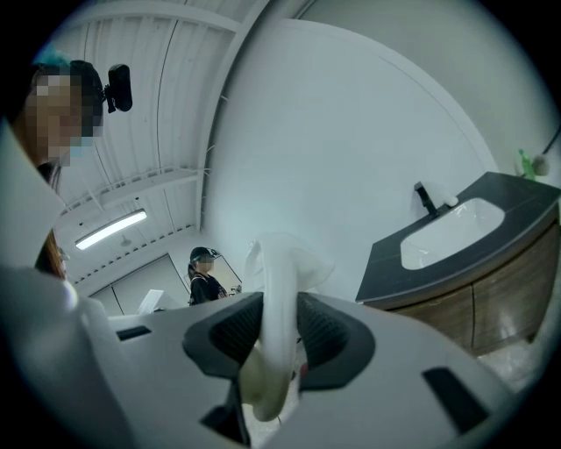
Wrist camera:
Operator: So how far away from us is pixel column 189, row 203 in this picture?
Robot: approximately 2.287 metres
Operator: Compute the depth of pixel column 197, row 146 in camera coordinates.
Robot: approximately 1.465 metres
Operator: Tell me how far into the scene pixel column 239, row 217 sits, measured from the camera.
Robot: approximately 1.636 metres
Operator: What's the distance from my viewpoint to pixel column 388, row 234?
Robot: approximately 0.640 metres
Operator: Compute the depth of pixel column 365, row 166 in camera coordinates.
Robot: approximately 0.609 metres
Operator: At what distance from the camera does pixel column 301, row 181 appear?
Robot: approximately 0.908 metres
Operator: Distance between pixel column 189, row 203 and pixel column 241, row 125 please
Robot: approximately 1.951 metres
